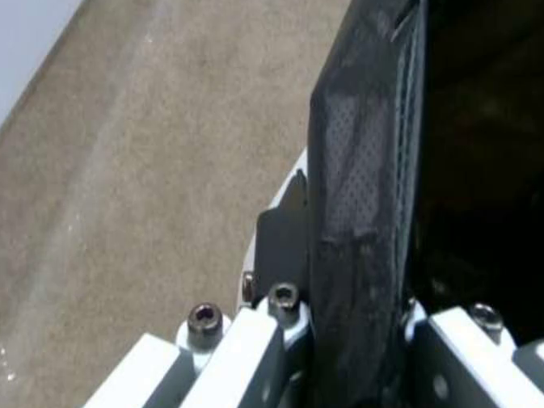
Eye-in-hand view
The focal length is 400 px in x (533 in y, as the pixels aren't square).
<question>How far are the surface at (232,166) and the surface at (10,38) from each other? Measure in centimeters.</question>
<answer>39.9 centimeters</answer>
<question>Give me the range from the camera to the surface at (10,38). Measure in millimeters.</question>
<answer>641 millimeters</answer>
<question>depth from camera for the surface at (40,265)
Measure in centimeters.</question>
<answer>52.8 centimeters</answer>
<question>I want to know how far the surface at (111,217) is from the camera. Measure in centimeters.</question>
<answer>57.2 centimeters</answer>
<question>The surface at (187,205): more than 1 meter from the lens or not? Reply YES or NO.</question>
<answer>NO</answer>
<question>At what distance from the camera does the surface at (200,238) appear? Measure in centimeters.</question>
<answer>55.5 centimeters</answer>
